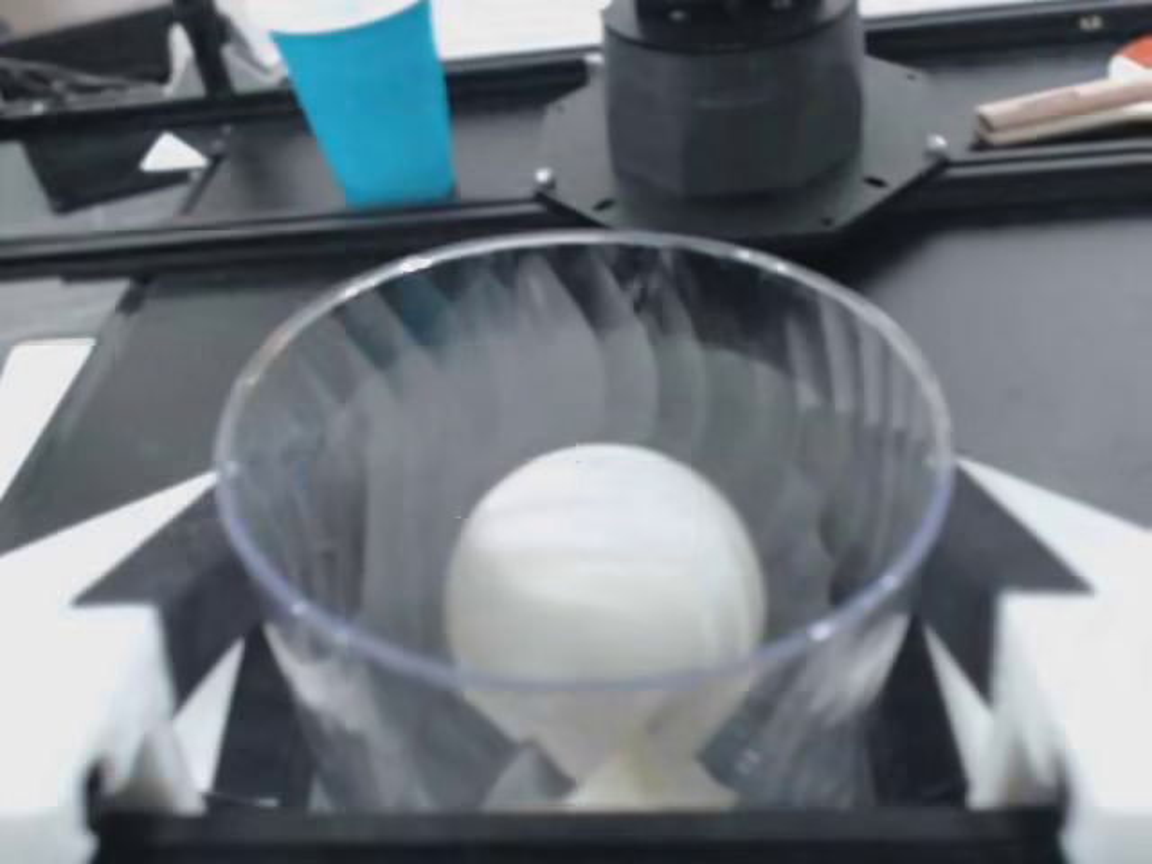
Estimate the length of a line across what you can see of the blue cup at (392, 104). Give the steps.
Actual span ≈ 7.2 cm
Opposite edges: (310, 123), (445, 93)
Apparent span = √((445 − 310)² + (123 − 93)²) = 138 px
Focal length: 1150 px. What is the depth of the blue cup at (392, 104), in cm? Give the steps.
Distance from the camera = focal length × actual span / apparent span = 1150 × 7.2 / 138 = 60.0 cm
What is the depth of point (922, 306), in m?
0.50
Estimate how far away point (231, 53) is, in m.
0.72
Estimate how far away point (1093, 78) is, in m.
0.64
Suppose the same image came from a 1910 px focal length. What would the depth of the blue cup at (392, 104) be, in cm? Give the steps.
Distance from the camera = focal length × actual span / apparent span = 1910 × 7.2 / 138 = 99.7 cm
